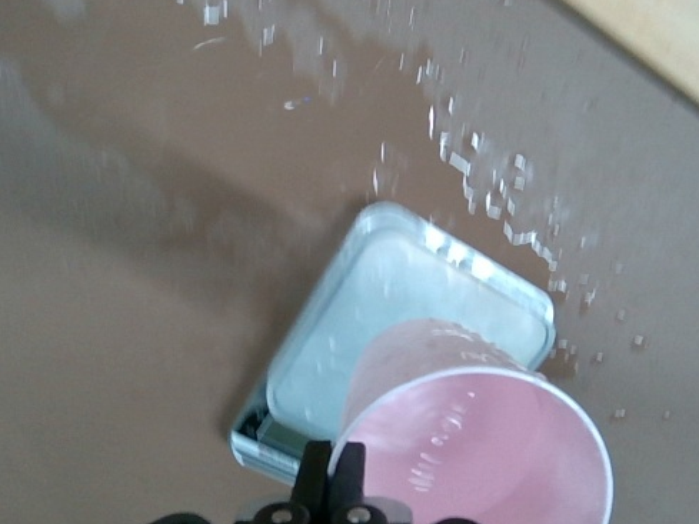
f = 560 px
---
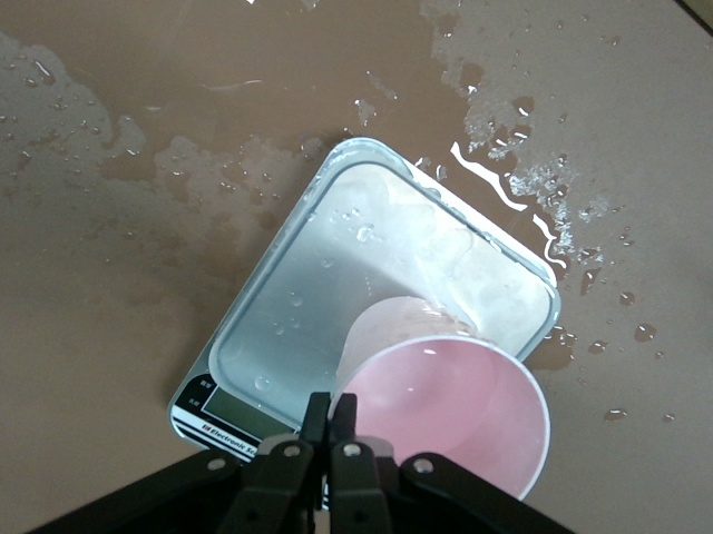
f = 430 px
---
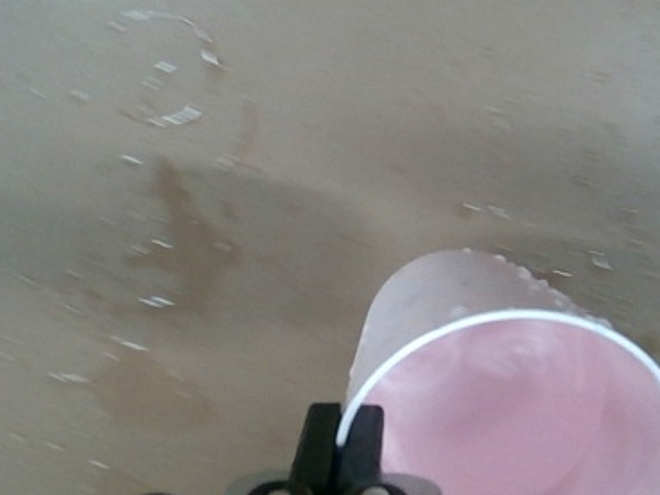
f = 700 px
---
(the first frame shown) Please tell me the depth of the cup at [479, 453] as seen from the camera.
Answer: 0.209 m, roughly.
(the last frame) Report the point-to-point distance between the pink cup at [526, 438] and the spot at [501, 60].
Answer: Around 0.151 m.
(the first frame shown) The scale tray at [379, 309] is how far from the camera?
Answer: Roughly 0.326 m from the viewpoint.
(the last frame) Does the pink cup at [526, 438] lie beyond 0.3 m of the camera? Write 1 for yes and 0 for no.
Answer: 0
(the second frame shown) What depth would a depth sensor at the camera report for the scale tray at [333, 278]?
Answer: Approximately 0.211 m.
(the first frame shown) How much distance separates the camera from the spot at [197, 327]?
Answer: Estimated at 0.367 m.
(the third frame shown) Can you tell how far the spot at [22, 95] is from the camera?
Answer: The spot at [22, 95] sits about 0.283 m away.
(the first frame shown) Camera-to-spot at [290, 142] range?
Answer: I'd estimate 0.334 m.
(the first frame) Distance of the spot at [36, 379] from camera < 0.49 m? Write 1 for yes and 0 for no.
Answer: 1
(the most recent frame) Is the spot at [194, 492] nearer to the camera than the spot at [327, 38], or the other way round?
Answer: The spot at [327, 38] is closer to the camera.
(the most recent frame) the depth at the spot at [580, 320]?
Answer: Looks like 0.140 m.
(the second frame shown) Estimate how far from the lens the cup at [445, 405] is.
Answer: It's roughly 0.212 m from the lens.
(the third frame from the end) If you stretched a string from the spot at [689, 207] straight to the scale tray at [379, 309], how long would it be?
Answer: Around 0.219 m.
